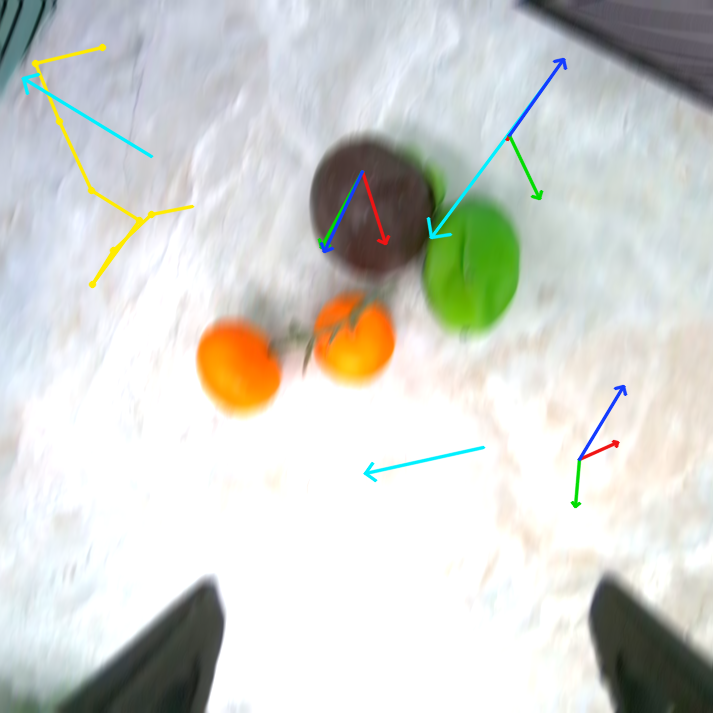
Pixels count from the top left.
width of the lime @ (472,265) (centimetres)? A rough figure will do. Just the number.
5
